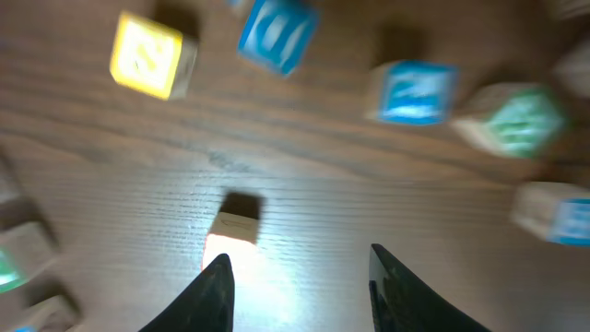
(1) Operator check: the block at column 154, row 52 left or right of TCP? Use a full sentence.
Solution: Relative to my fingers, the block at column 154, row 52 is on my left.
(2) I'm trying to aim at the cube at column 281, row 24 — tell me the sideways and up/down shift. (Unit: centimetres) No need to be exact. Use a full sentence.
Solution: For a straight-on approach to the cube at column 281, row 24, shift the end effector 1 centimetre left and 7 centimetres up.
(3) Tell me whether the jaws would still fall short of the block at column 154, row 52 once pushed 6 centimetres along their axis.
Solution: Yes
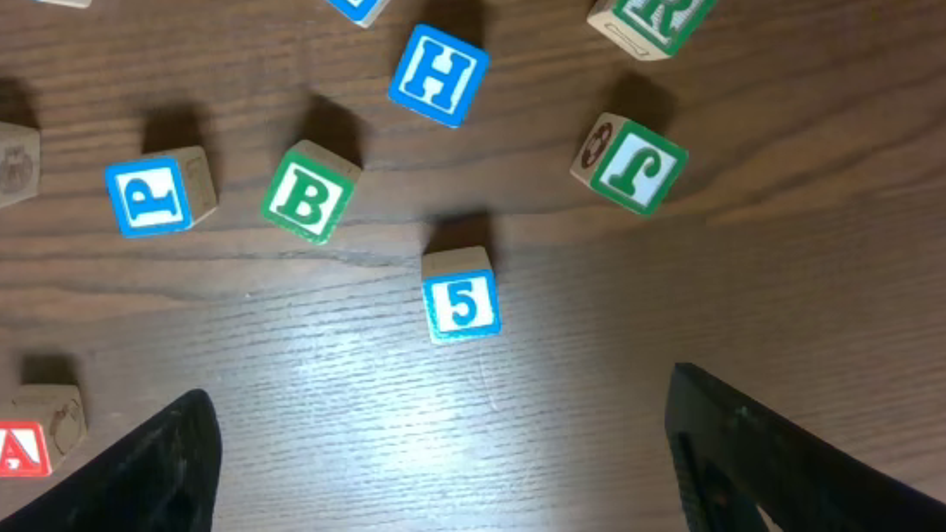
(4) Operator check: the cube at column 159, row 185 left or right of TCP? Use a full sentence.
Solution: Relative to my fingers, the cube at column 159, row 185 is on my left.
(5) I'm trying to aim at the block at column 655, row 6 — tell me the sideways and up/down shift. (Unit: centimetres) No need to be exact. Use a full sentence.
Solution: For a straight-on approach to the block at column 655, row 6, shift the end effector 8 centimetres right and 6 centimetres up.
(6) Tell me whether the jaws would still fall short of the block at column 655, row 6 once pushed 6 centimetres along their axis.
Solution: Yes
